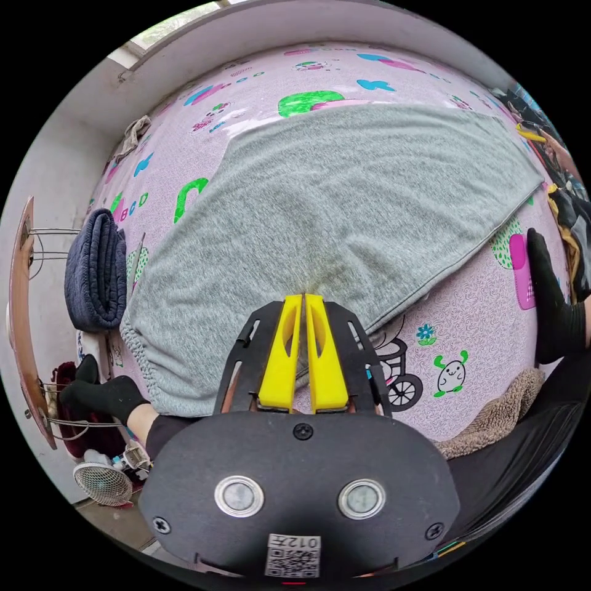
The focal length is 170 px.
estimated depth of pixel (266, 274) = 6 inches.
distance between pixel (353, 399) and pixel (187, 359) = 7 inches.
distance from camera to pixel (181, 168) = 9 inches.
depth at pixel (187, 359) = 6 inches.
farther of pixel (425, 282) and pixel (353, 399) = Pixel (425, 282).
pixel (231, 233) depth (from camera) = 7 inches.
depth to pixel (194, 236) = 7 inches.
